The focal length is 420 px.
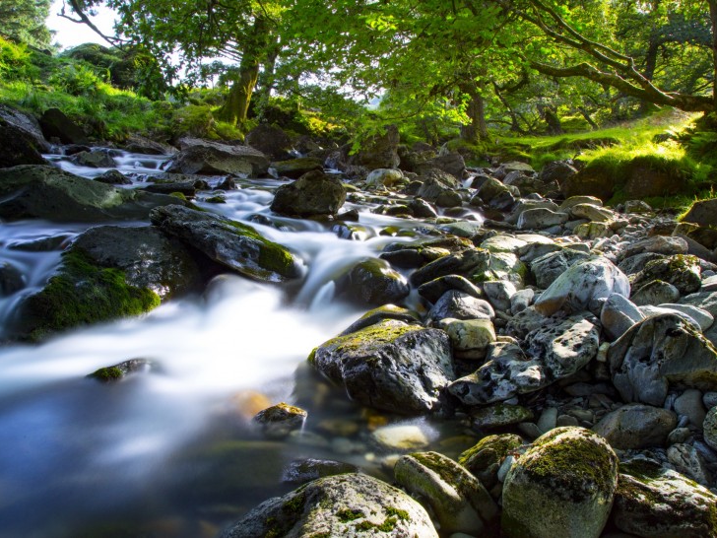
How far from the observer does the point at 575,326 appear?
345 centimetres

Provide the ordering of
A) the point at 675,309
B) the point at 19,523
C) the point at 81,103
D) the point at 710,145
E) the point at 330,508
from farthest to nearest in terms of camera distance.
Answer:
the point at 81,103 > the point at 710,145 > the point at 675,309 > the point at 19,523 > the point at 330,508

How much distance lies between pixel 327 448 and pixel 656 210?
899 cm

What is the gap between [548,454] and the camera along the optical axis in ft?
7.00

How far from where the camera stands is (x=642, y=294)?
4165 mm

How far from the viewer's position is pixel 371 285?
562 centimetres

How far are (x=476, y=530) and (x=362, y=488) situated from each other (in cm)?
70

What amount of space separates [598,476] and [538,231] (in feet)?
24.6

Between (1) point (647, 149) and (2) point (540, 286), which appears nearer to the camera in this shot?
(2) point (540, 286)

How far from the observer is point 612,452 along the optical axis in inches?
86.0

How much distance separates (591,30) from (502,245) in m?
8.68

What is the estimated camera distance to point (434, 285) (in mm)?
5230

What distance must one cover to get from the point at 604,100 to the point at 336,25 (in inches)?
1138

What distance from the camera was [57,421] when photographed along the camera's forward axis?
313cm

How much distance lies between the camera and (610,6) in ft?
69.2

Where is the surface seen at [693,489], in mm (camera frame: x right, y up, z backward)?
(1607, -1055, -2028)

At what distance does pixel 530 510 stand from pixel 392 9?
5346mm

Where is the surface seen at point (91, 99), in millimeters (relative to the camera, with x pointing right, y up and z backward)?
(-12040, 7651, -18832)

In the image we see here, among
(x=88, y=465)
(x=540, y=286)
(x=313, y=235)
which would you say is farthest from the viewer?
(x=313, y=235)

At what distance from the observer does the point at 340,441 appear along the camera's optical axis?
309 cm

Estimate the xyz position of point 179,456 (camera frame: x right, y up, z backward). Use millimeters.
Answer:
(-1249, -1309, -2927)

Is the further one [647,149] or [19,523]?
[647,149]

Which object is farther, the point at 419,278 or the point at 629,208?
the point at 629,208
